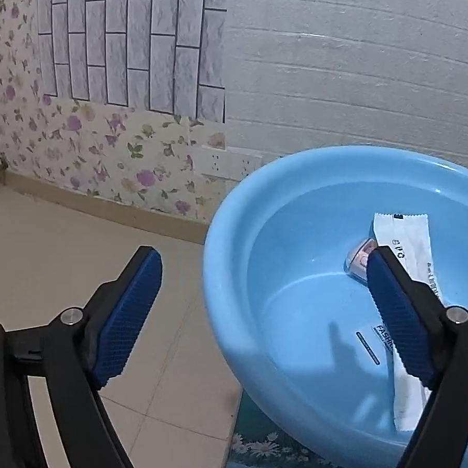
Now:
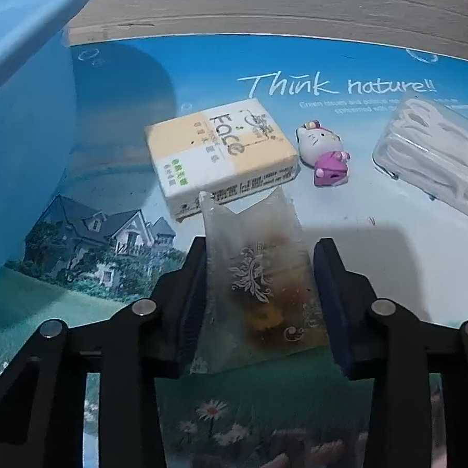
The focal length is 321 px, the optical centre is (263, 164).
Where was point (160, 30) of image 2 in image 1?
hidden
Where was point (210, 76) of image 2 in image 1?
out of view
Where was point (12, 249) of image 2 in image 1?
out of view
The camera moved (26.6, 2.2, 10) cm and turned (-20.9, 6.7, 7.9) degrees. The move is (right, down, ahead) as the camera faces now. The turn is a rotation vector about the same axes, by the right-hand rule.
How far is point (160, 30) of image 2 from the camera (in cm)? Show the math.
Same point in image 1: hidden, so can't triangulate
Estimated depth ≈ 68.2 cm
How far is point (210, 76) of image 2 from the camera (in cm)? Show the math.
Same point in image 1: out of view, so can't triangulate
Estimated depth ≈ 21.8 cm
